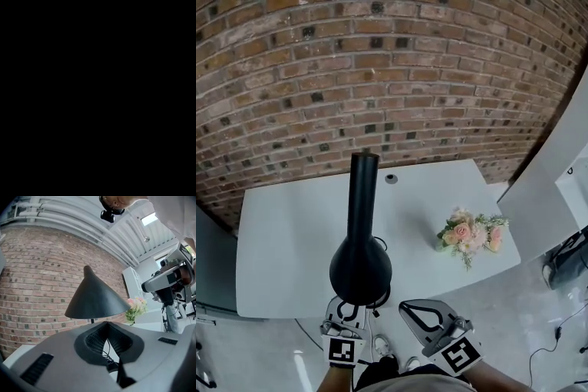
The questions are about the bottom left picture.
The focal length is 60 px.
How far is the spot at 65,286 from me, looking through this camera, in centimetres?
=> ~62.3 centimetres
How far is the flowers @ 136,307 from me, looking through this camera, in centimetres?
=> ~28.7 centimetres
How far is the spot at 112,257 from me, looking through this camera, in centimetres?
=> ~171.8 centimetres
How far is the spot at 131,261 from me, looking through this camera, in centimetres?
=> ~186.7 centimetres
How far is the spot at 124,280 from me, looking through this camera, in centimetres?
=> ~169.8 centimetres
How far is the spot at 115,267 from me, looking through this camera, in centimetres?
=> ~164.0 centimetres
